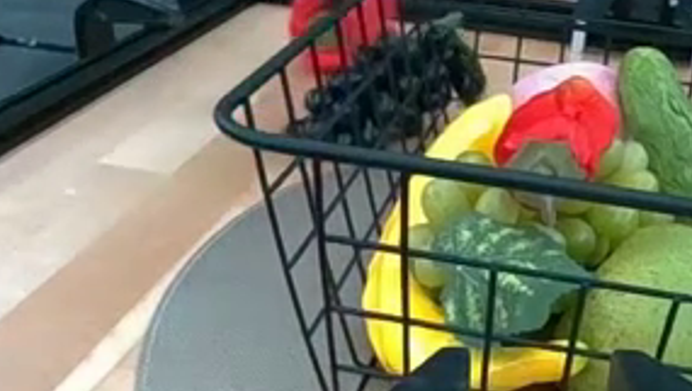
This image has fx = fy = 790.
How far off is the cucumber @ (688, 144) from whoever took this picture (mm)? 309
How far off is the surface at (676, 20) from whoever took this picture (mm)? 631
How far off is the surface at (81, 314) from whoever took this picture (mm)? 369
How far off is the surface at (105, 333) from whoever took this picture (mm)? 355
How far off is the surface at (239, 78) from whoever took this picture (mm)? 637
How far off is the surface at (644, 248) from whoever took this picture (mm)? 267
